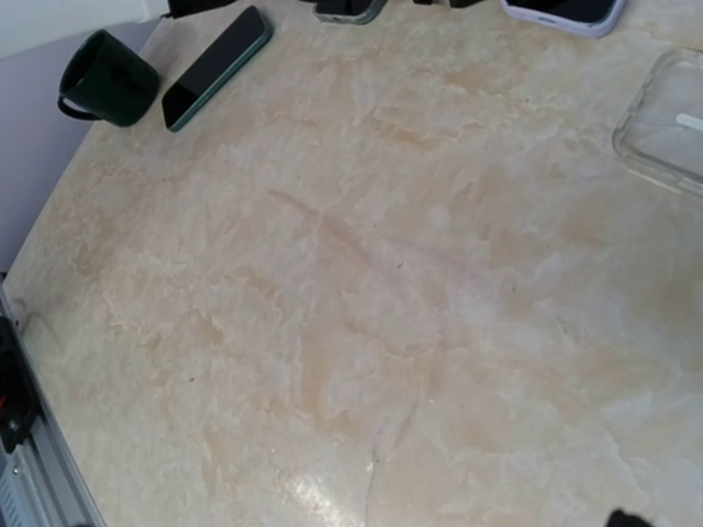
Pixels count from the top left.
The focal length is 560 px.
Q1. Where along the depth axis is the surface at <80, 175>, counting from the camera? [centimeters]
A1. 66.2 cm.

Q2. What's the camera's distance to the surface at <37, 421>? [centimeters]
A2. 51.8 cm.

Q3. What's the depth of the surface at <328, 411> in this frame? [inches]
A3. 12.8 in.

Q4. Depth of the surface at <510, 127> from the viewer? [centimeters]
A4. 32.4 cm.

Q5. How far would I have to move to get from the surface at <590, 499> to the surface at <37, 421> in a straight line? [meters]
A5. 0.517 m.

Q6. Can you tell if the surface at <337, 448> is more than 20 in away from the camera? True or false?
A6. False.

